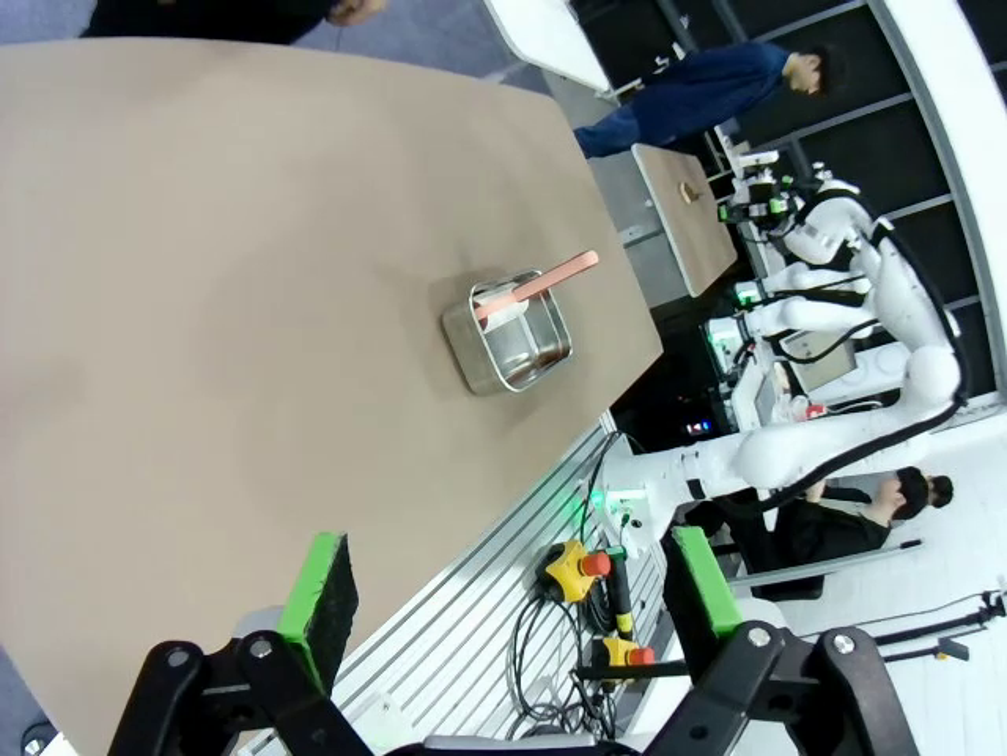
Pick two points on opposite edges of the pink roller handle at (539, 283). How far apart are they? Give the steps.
Real span ≈ 14.9 cm
Endpoints: (475, 316), (597, 254)
Span in the image = √((597 − 475)² + (316 − 254)²) = 137 px
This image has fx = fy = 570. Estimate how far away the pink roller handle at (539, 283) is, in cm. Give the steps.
Depth = focal length × real span / span in the image = 570 × 14.9 / 137 = 62.0 cm
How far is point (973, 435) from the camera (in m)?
2.996
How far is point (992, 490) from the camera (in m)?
2.497
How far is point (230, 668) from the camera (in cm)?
9.4
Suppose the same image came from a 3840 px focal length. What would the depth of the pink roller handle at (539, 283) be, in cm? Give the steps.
Depth = focal length × real span / span in the image = 3840 × 14.9 / 137 = 417.6 cm
